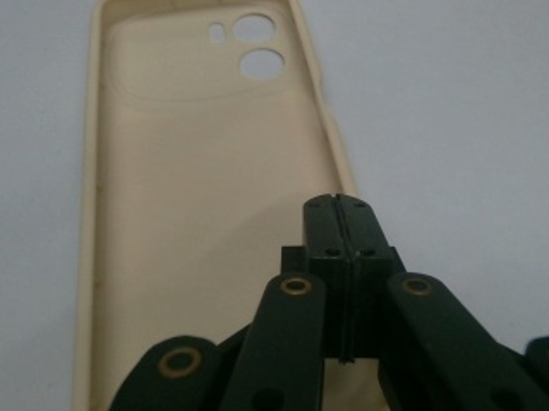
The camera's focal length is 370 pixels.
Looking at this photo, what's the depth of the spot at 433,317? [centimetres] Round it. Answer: roughly 6 centimetres
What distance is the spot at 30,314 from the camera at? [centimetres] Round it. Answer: roughly 11 centimetres
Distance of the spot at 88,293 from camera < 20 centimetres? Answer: yes
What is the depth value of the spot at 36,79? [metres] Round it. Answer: roughly 0.15 metres
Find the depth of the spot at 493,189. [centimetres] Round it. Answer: roughly 12 centimetres
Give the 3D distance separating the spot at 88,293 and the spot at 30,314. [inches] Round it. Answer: roughly 1 inch
